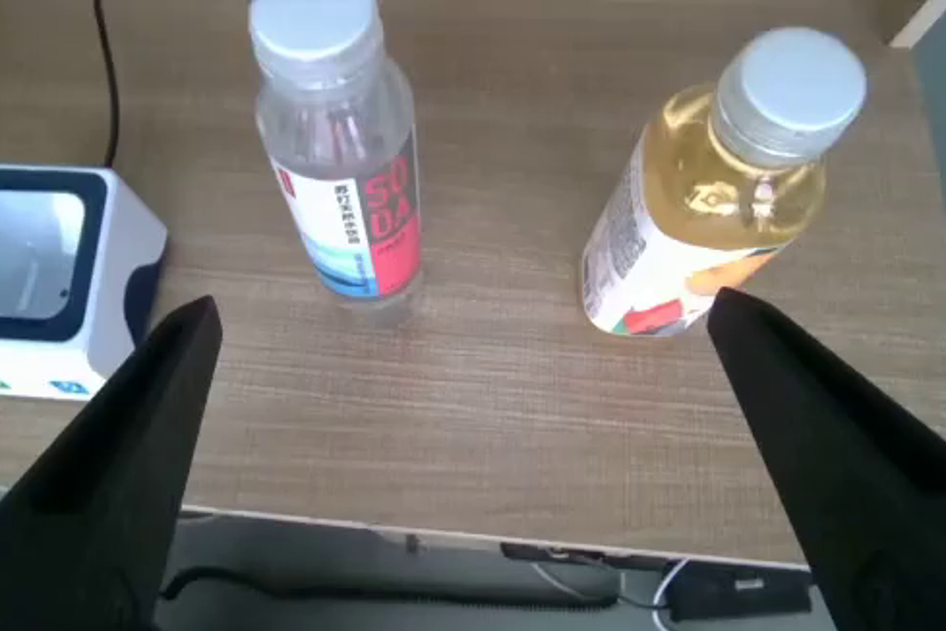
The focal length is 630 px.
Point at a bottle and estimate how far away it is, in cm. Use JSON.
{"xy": [333, 105], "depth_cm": 19.5}
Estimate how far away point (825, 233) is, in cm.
37.5
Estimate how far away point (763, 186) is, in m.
0.195
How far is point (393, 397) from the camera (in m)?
0.348
